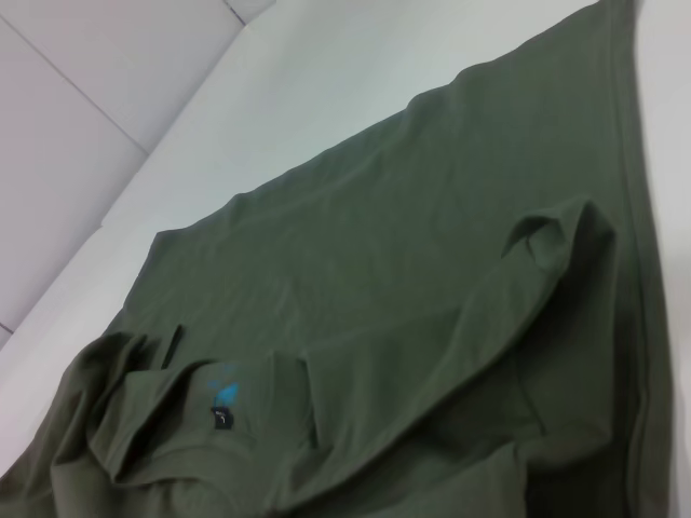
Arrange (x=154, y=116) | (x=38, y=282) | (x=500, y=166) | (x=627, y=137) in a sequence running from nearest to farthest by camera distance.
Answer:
1. (x=627, y=137)
2. (x=500, y=166)
3. (x=38, y=282)
4. (x=154, y=116)

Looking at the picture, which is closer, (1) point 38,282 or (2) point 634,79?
(2) point 634,79

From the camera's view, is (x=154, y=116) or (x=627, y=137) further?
(x=154, y=116)

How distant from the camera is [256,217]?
592 millimetres

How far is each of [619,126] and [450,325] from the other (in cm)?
14.0

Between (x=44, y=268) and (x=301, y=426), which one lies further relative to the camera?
(x=44, y=268)

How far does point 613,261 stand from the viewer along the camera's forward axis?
28.2cm

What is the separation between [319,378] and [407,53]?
1.303 ft

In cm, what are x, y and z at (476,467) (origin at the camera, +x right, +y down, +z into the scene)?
(4.8, 7.9, 25.3)

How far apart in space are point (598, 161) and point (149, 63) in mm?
1042

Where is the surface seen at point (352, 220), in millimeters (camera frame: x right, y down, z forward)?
(1, -29, 463)

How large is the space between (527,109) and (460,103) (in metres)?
0.07

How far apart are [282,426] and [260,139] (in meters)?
0.49

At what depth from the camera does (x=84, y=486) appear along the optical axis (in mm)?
443

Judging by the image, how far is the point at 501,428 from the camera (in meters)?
0.26

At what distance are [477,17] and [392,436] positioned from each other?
16.70 inches

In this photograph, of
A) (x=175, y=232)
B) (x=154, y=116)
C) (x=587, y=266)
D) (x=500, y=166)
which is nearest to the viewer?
(x=587, y=266)

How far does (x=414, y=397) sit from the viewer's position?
0.966 ft

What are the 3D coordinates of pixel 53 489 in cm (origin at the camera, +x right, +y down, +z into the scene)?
(-20.7, 15.8, 45.9)

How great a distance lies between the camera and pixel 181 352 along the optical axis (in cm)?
49.4

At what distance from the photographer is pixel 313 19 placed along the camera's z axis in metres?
1.00

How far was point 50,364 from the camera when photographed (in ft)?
2.38

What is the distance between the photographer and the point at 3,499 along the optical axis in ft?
1.62
